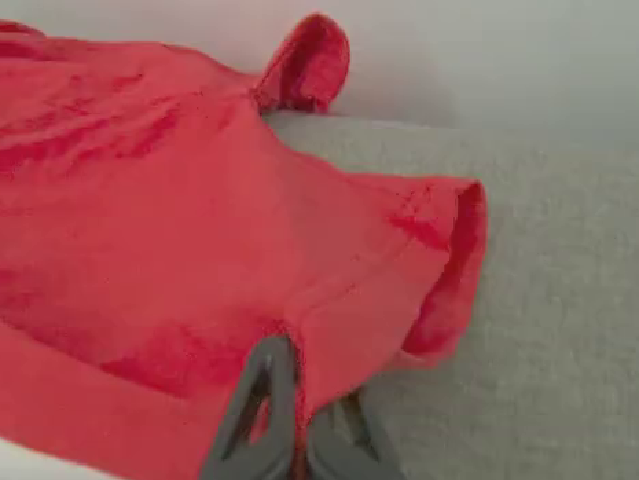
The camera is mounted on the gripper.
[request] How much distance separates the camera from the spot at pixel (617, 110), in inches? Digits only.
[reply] 14.5
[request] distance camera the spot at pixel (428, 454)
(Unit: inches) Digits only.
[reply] 6.1
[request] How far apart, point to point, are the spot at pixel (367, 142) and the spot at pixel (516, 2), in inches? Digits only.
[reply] 5.8
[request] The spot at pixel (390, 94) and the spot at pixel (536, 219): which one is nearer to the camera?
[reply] spot at pixel (536, 219)
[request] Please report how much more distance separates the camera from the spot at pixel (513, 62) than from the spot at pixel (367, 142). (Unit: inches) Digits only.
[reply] 4.9
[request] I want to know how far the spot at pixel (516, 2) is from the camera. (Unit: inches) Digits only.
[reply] 13.2
